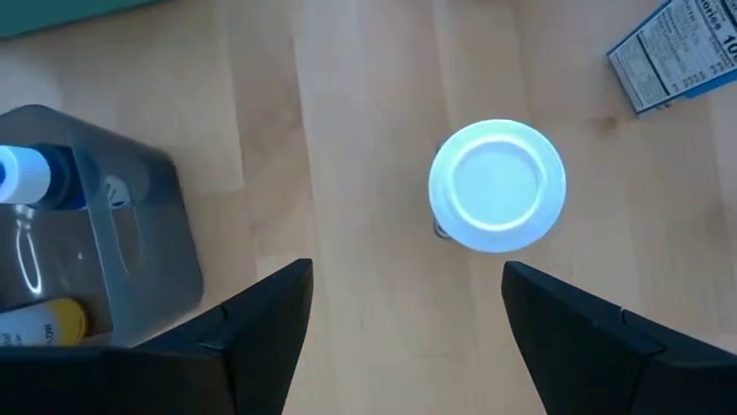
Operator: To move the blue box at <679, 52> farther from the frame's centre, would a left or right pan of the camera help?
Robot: left
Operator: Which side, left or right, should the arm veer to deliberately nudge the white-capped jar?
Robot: right
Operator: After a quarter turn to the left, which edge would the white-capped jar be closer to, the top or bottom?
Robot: top
